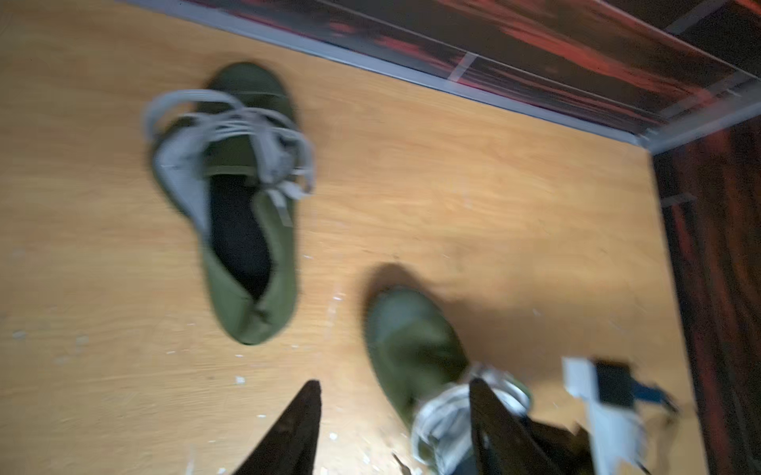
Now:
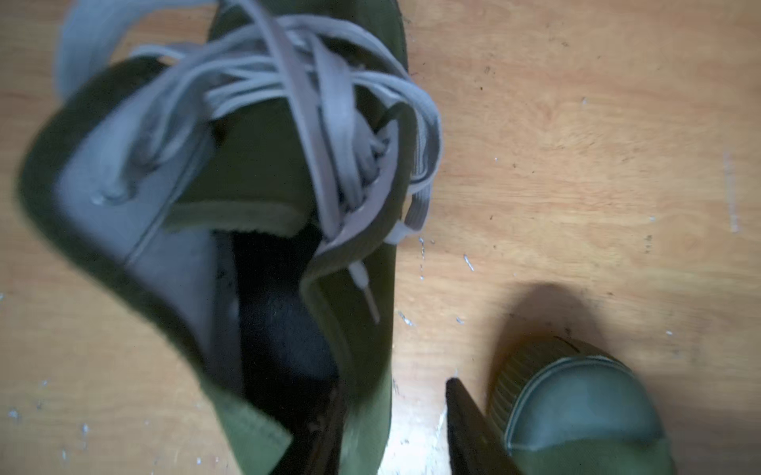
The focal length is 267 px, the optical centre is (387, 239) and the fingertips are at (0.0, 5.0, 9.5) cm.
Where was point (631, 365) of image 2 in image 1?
[430, 274]
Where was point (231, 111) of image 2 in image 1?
[221, 138]
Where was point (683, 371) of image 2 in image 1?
[455, 275]
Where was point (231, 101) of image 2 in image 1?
[222, 134]
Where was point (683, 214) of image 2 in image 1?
[443, 199]
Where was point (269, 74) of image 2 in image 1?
[241, 126]
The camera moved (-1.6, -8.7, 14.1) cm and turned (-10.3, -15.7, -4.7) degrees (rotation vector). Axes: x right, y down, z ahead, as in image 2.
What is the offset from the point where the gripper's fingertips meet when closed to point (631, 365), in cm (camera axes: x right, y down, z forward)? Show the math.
Same point in image 1: (430, 274)
Lens distortion: small
Without the rotation = (430, 274) rotated by (10.3, 15.7, 4.7) degrees = (509, 233)
Shift in y = 233 - 365 = -132 px
Pixels from centre = 233 - 239 = -6 px
Depth = (focal length · move down - pixels from centre · move ahead) / shift = (267 · (-8.7) - (-6) · 14.1) / (-132) = (-2322.9 - (-84.6)) / (-132) = -2238.3 / (-132) = 17.0 cm
Right of the camera ≈ 15.6 cm
Down from the camera ≈ 7.6 cm
From the fingertips = (right, down, depth) - fingertips = (15.6, 7.6, 17.0) - (0.0, 5.0, 9.5) = (15.6, 2.6, 7.5) cm
Is that point where the fingertips would close? no
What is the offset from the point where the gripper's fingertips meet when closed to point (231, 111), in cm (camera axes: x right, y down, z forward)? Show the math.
Same point in image 1: (221, 138)
Lens distortion: small
Without the rotation = (221, 138) rotated by (10.3, 15.7, 4.7) degrees = (310, 84)
Shift in x = 310 - 231 = 79 px
Pixels from centre = 310 - 387 = -77 px
Depth = (focal length · move right - pixels from centre · move ahead) / shift = (267 · (-1.6) - (-77) · 14.1) / 79 = (-427.2 - (-1085.7)) / 79 = 658.5 / 79 = 8.3 cm
Right of the camera ≈ -4.8 cm
Down from the camera ≈ -3.8 cm
From the fingertips = (right, down, depth) - fingertips = (-4.8, -3.8, 8.3) - (0.0, 5.0, 9.5) = (-4.8, -8.8, -1.2) cm
Is that point where the fingertips would close? no
